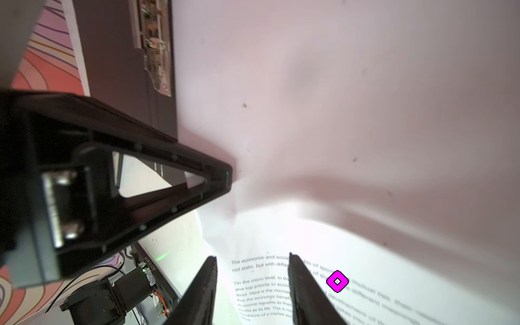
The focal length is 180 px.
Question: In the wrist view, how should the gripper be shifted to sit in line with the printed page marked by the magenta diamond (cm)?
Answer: 5.8 cm right; 3.1 cm down

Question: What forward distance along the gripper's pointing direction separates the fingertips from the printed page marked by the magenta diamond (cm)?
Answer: around 1.1 cm

